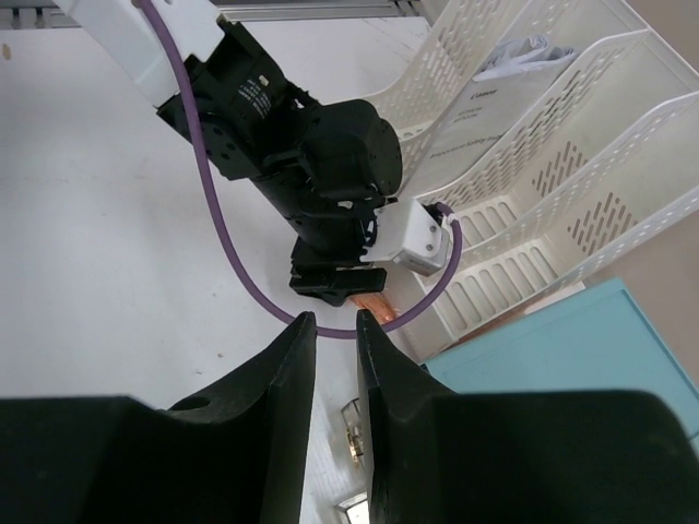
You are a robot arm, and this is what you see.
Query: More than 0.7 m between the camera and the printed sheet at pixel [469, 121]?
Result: no
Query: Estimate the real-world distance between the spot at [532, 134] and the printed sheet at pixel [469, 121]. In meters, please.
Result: 0.132 m
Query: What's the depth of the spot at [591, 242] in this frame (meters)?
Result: 0.537 m
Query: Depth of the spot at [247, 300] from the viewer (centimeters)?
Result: 48.9 cm
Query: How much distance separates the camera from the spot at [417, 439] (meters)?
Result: 0.033 m
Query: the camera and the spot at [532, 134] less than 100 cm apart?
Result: yes
